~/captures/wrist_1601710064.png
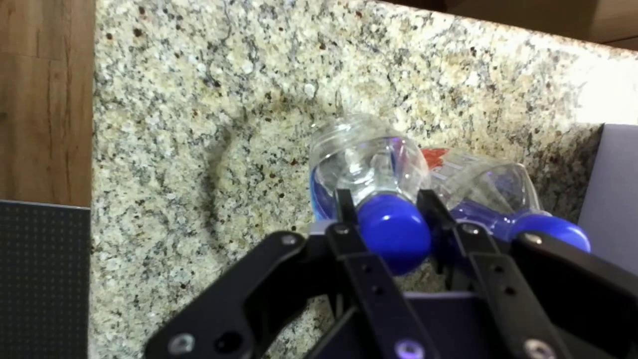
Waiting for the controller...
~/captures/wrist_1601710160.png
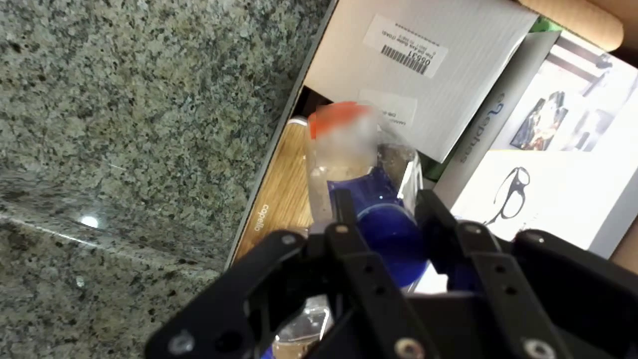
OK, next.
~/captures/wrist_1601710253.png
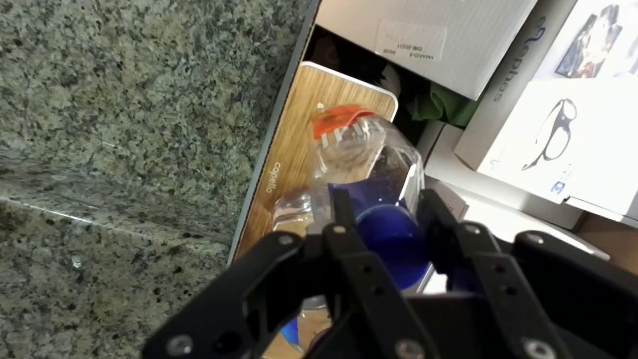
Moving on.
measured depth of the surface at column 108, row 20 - 412 millimeters
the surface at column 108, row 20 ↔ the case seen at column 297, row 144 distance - 284 millimeters
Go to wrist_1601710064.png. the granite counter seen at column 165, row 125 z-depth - 306 millimeters
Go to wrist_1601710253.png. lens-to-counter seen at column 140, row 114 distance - 449 millimeters
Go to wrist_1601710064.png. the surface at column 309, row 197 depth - 333 millimeters
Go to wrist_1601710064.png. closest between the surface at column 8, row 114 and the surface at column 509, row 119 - the surface at column 509, row 119
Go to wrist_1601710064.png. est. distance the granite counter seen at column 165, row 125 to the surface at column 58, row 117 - 996 millimeters
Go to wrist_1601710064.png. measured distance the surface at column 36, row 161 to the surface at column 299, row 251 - 1276 millimeters
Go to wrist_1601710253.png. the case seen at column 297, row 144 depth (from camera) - 312 millimeters
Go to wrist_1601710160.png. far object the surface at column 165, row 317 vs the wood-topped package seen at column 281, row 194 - the surface at column 165, row 317
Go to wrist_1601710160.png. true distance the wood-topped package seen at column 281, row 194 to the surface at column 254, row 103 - 187 millimeters
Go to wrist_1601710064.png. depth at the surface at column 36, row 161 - 1079 millimeters
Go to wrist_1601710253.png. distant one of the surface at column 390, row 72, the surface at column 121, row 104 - the surface at column 121, row 104
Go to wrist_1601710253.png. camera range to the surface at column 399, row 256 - 145 millimeters
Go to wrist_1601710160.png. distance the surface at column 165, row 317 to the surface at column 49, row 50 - 354 millimeters
